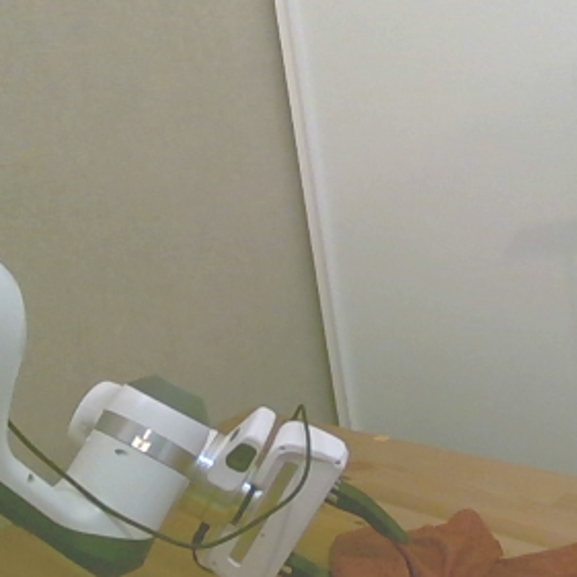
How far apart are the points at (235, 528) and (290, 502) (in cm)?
6.9
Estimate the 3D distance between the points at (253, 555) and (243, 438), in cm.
14.0
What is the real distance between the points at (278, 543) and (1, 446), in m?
0.328
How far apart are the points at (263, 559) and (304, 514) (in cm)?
7.3
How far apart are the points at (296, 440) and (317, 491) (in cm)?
6.1
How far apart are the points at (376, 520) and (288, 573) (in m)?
0.118
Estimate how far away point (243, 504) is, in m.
0.801
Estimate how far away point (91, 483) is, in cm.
67.9
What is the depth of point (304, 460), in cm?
79.1
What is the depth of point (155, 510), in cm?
69.6
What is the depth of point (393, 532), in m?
0.819
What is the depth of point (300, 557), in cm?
85.4
